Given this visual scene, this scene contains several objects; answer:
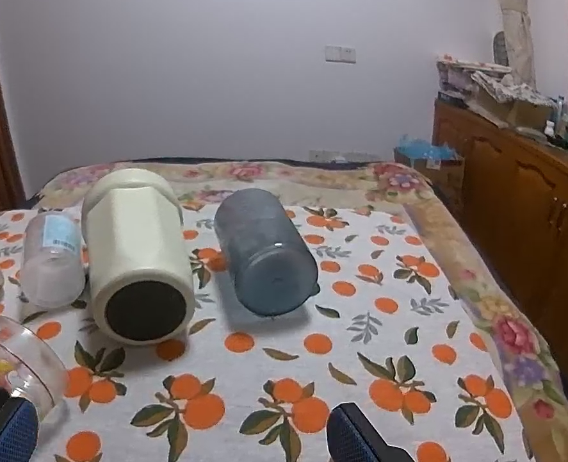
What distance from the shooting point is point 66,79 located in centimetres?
190.5

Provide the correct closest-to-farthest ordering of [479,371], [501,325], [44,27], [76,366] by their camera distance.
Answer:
[76,366] → [479,371] → [501,325] → [44,27]

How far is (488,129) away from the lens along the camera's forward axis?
1.634 metres

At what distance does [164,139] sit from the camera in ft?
7.066

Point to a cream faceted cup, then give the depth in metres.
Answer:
[139,269], 0.222 metres

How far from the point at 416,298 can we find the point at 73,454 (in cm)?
29.0

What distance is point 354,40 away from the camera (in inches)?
78.73

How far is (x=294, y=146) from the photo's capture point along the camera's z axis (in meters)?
2.253

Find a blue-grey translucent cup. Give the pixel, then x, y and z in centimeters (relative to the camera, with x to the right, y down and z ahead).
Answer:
[265,256], at (-1.3, 1.8, 27.1)

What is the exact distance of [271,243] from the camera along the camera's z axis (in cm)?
27.8

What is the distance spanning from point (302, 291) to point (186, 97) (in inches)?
79.15

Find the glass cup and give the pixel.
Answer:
(14,359)

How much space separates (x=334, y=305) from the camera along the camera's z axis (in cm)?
31.5

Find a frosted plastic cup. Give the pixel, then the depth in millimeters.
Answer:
(54, 266), 265 millimeters

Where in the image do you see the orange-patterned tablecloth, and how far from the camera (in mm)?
(257, 382), 236 mm

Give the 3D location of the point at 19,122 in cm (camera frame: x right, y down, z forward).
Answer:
(-155.1, -73.9, 196.2)

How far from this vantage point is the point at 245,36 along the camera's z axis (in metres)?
1.943

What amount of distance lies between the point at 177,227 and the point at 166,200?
0.036 m

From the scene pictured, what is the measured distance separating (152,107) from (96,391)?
210.2 cm

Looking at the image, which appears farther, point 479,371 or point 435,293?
point 435,293

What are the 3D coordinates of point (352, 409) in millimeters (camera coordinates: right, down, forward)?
(22, 51, 107)

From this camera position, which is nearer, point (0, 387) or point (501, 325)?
point (0, 387)
